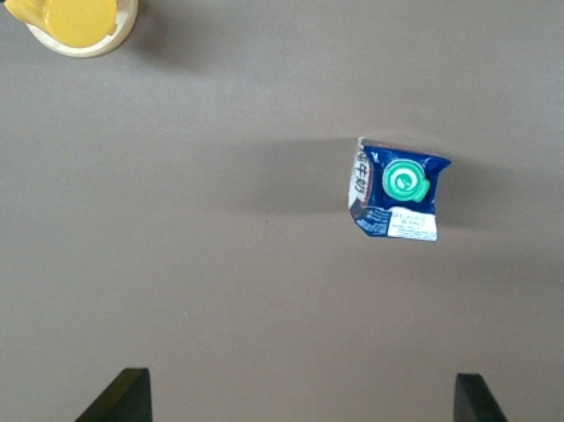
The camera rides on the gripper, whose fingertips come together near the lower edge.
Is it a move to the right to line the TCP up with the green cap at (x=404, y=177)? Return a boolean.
True

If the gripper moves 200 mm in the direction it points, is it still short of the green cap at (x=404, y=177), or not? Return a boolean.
True

